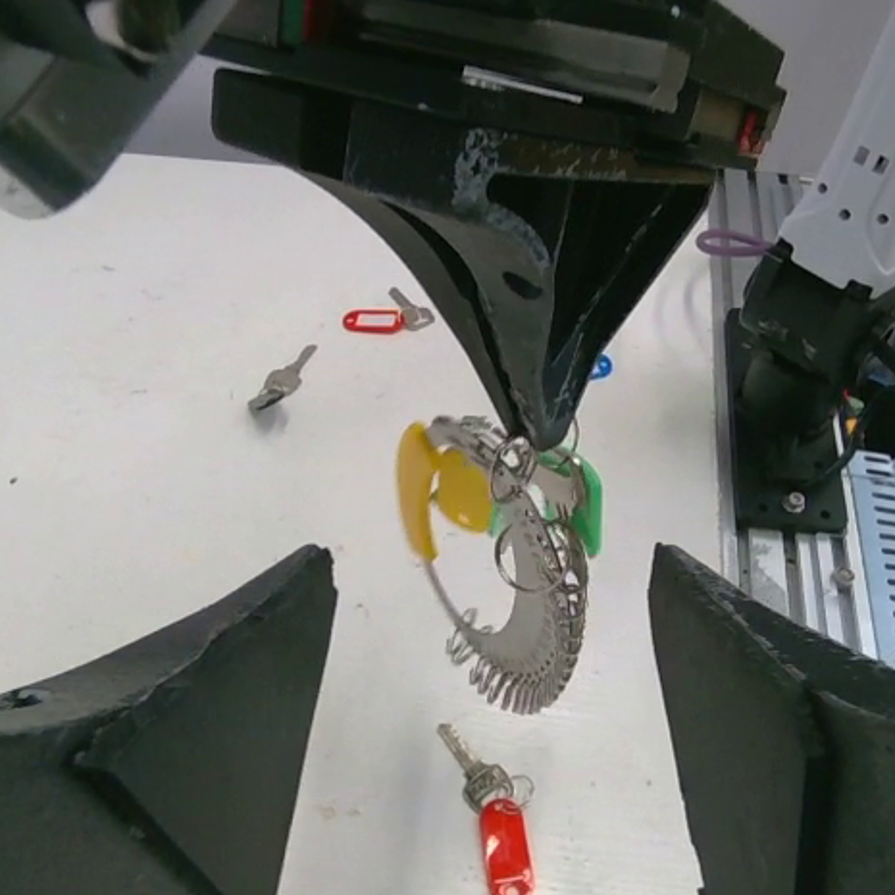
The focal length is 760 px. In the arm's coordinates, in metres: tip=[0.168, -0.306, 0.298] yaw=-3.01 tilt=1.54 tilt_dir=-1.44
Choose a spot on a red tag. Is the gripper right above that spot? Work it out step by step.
Red tag: at (503, 843)
Where the gripper would land: (498, 852)
Error right in the image ≈ 0.003 m
Error up in the image ≈ 0.004 m
Image right, in the arm's axes = (cos(yaw), sin(yaw)) = (cos(-3.01), sin(-3.01)) = (-0.991, -0.131)
Image up, in the arm's axes = (-sin(yaw), cos(yaw)) = (0.131, -0.991)
Move = error right × image right + error up × image up = 0.003 × (-0.991, -0.131) + 0.004 × (0.131, -0.991) = (-0.002, -0.004) m
Goal = tip + move = (0.168, -0.306) + (-0.002, -0.004) = (0.166, -0.310) m
Distance to move = √((-0.002)² + (-0.004)²) = 0.004 m
Lined up (within 0.02 m)? 0.004 < 0.02, so yes
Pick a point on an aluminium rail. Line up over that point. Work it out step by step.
Aluminium rail: at (768, 564)
Where the gripper would land: (498, 852)
Error right in the image ≈ 0.167 m
Error up in the image ≈ 0.165 m
Image right, in the arm's axes = (cos(yaw), sin(yaw)) = (cos(-3.01), sin(-3.01)) = (-0.991, -0.131)
Image up, in the arm's axes = (-sin(yaw), cos(yaw)) = (0.131, -0.991)
Move = error right × image right + error up × image up = 0.167 × (-0.991, -0.131) + 0.165 × (0.131, -0.991) = (-0.144, -0.185) m
Goal = tip + move = (0.168, -0.306) + (-0.144, -0.185) = (0.024, -0.491) m
Distance to move = √((-0.144)² + (-0.185)²) = 0.234 m
Lined up before moving (within 0.02 m)? 0.234 ≥ 0.02, so no
